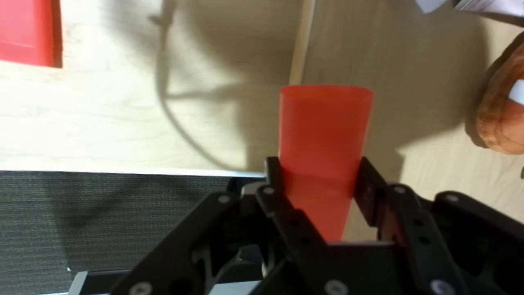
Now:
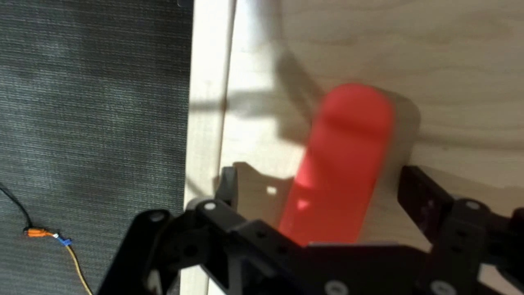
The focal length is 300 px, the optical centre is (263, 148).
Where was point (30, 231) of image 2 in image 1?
out of view
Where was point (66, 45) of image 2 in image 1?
out of view
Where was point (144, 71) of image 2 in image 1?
out of view
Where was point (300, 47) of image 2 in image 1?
out of view
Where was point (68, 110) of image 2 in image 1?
out of view
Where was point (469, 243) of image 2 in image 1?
on the gripper
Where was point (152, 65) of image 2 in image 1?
out of view
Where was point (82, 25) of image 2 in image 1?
out of view
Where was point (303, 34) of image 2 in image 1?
out of view
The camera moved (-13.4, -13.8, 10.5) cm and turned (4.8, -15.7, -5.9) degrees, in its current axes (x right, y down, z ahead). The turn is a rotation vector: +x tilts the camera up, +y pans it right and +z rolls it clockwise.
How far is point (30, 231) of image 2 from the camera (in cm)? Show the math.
In image 1: out of view, so can't triangulate
Depth by eye ~ 110.5 cm
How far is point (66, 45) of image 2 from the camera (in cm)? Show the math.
In image 1: out of view, so can't triangulate
Depth by eye ~ 85.9 cm
